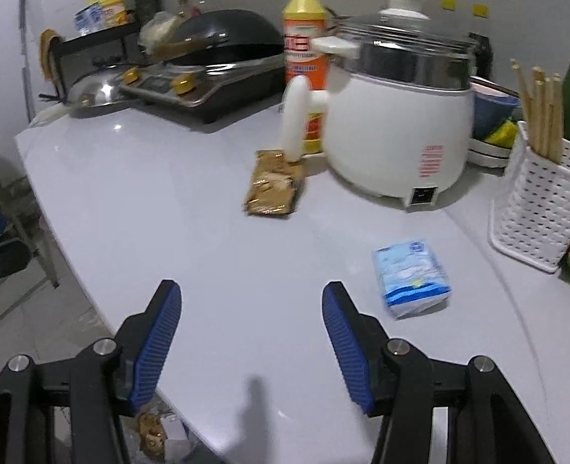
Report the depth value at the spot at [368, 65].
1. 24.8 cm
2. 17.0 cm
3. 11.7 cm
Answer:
1. 24.8 cm
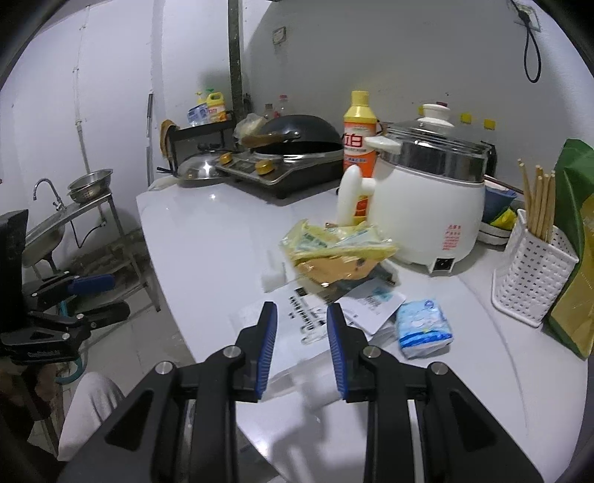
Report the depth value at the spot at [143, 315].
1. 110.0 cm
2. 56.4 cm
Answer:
1. 110.0 cm
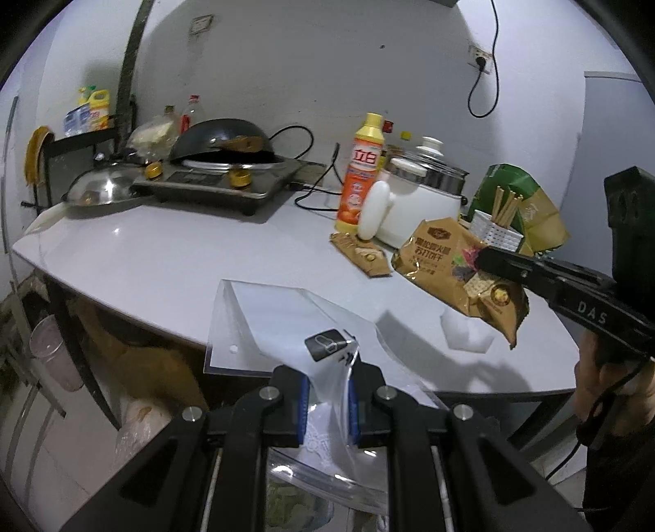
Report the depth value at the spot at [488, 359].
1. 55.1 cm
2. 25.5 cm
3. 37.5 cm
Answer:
2. 25.5 cm
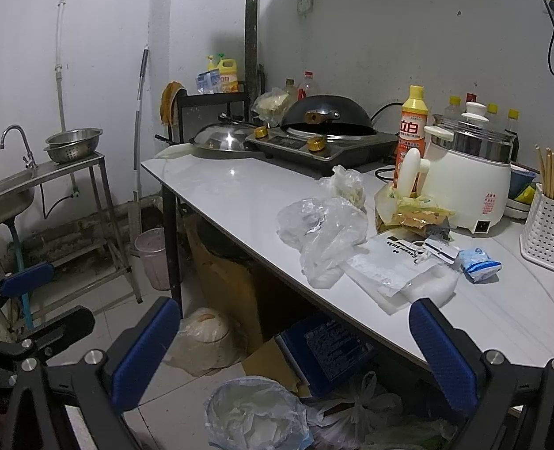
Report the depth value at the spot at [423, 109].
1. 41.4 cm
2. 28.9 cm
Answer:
1. 41.4 cm
